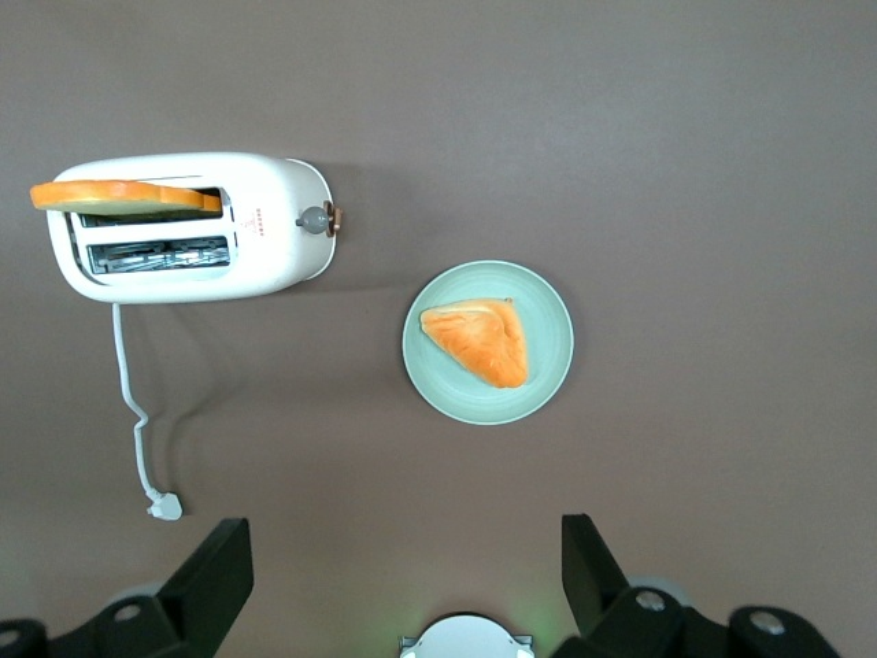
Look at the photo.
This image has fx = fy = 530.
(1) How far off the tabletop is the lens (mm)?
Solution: The camera is at 625mm.
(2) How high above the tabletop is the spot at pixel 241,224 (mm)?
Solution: Its height is 167mm.
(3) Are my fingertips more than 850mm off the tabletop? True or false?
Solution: False
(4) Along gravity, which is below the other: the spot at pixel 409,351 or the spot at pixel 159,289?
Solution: The spot at pixel 409,351 is lower.
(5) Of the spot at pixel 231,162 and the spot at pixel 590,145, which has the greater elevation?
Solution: It's the spot at pixel 231,162.
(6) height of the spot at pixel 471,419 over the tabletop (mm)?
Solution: It's 16mm up.
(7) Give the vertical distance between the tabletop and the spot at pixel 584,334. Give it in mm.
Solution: It's 0mm up.
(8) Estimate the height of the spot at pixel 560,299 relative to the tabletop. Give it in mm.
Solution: It's 18mm up.
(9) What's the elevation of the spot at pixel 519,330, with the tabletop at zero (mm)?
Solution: It's 20mm up.
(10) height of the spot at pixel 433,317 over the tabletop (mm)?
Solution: It's 21mm up.
